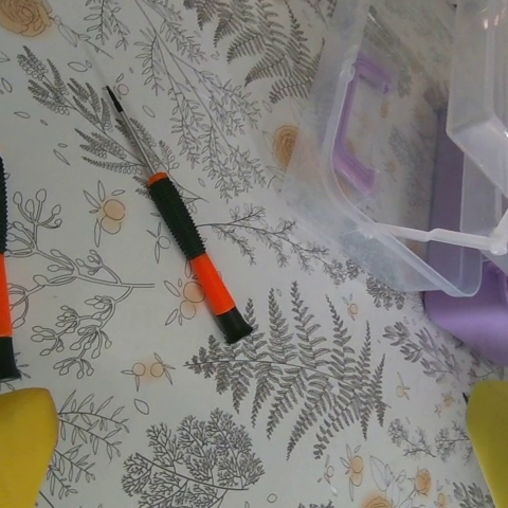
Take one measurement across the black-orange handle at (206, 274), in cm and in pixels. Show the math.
Real span ≈ 9.4 cm
Endpoints: (153, 174), (240, 338)
Span in the image = √((240 − 153)² + (338 − 174)²) = 186 px
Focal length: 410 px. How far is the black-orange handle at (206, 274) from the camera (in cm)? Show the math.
Distance from the camera = focal length × real span ÷ span in the image = 410 × 9.4 ÷ 186 = 20.7 cm
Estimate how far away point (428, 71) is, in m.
0.439
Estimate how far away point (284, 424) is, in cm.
23.3
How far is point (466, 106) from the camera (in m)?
0.177
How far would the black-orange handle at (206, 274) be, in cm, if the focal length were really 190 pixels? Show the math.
Distance from the camera = focal length × real span ÷ span in the image = 190 × 9.4 ÷ 186 = 9.6 cm
